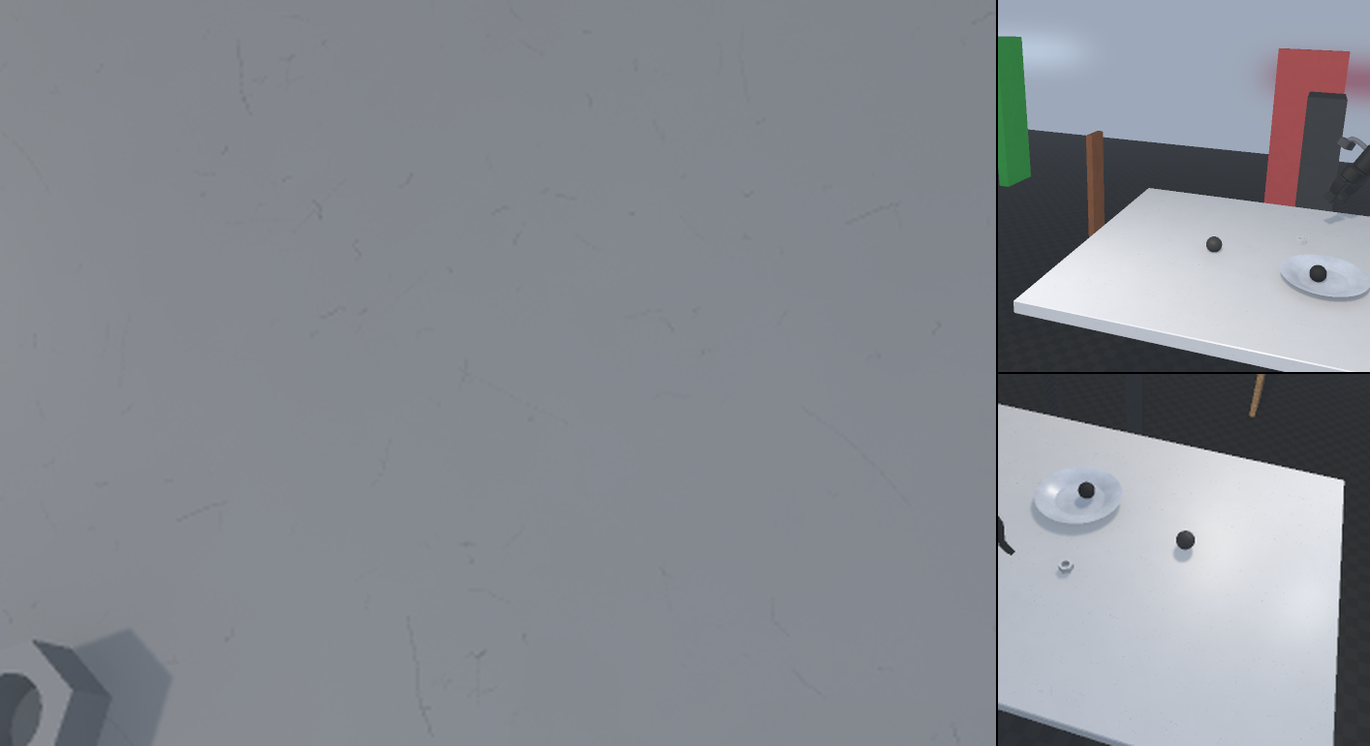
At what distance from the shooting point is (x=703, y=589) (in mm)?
232

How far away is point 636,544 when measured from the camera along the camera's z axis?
239mm

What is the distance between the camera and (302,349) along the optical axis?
0.902 ft

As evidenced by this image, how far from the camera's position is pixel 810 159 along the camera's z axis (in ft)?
0.835

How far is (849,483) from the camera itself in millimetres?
230

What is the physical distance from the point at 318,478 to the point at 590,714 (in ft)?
0.246

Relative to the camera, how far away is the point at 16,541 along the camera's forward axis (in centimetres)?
28.0

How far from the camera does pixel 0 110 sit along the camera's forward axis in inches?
12.83

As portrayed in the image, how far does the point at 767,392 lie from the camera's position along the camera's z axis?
0.790ft

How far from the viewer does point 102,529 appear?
275 millimetres

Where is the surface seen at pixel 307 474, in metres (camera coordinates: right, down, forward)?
(-0.039, 0.021, 0.264)

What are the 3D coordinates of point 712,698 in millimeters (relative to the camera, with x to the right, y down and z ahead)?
(38, 58, 225)

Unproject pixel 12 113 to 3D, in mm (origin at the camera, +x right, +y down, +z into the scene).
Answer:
(-122, -66, 324)

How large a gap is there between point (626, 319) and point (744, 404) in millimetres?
31
